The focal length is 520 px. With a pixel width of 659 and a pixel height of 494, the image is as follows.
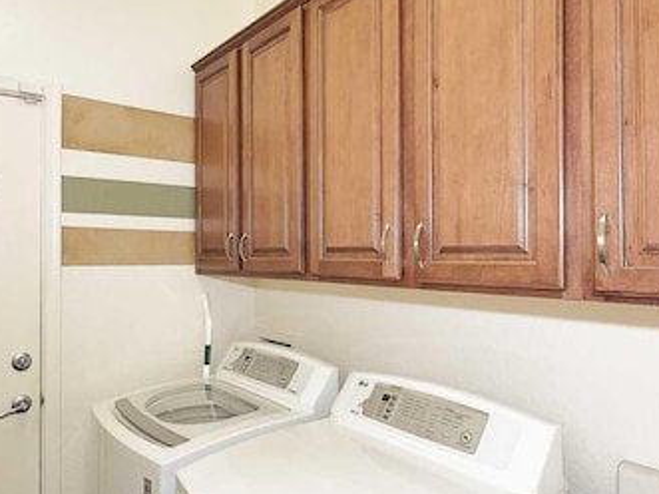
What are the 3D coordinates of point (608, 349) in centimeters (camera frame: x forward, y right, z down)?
(133, 68, 25)

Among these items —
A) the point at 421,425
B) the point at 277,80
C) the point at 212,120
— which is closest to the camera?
the point at 421,425

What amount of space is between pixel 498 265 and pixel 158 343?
1586mm

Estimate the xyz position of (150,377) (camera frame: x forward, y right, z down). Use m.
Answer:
(2.18, -0.77, 0.55)

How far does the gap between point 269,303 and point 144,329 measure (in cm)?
57

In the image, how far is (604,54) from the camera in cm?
95

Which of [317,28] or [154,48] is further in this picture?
[154,48]

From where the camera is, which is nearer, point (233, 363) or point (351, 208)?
point (351, 208)

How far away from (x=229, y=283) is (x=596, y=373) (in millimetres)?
1586

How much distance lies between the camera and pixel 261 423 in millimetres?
1604

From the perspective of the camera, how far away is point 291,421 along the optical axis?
1.66 meters

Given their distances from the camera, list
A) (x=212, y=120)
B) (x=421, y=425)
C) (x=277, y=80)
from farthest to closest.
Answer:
1. (x=212, y=120)
2. (x=277, y=80)
3. (x=421, y=425)

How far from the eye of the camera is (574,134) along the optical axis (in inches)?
39.3

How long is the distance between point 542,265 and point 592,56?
391 mm

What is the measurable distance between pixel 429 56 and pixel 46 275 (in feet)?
5.13

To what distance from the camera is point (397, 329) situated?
1864 millimetres

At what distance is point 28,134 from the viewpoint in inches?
74.3

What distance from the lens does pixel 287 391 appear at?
6.03 ft

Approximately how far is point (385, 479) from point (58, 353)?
1362 millimetres

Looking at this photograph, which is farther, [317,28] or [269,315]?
[269,315]

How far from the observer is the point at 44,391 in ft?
6.26

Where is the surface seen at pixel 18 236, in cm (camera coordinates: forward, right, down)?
(187, -115, -4)

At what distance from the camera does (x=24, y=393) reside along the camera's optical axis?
1876 mm
